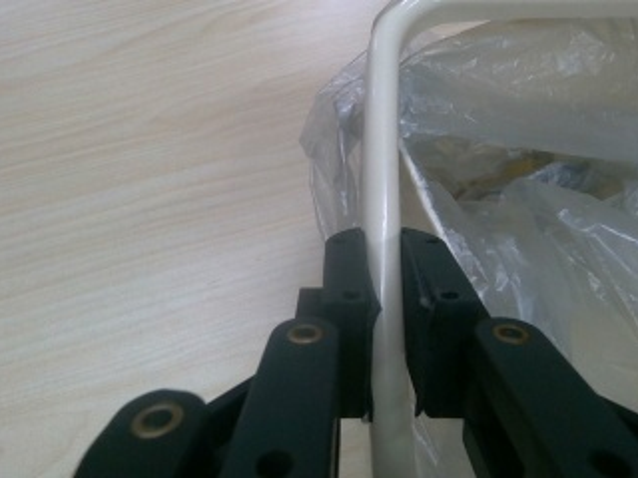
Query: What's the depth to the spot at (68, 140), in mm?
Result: 285
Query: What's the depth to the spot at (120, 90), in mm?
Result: 298
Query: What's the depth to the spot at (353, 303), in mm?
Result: 79
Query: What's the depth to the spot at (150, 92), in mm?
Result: 298
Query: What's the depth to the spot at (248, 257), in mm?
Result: 260
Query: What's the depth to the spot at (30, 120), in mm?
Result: 290
